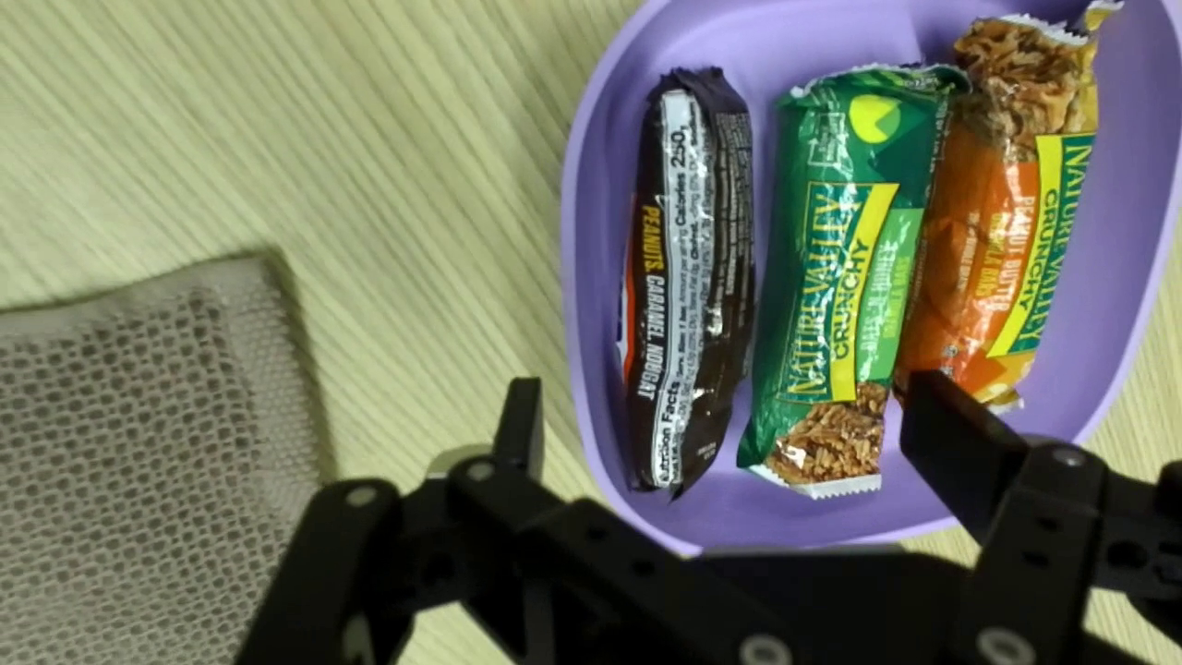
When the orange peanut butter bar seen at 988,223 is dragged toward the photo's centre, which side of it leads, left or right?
left
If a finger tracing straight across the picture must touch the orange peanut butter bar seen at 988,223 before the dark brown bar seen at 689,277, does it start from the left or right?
right
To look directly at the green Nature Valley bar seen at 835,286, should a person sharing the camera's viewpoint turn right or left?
right
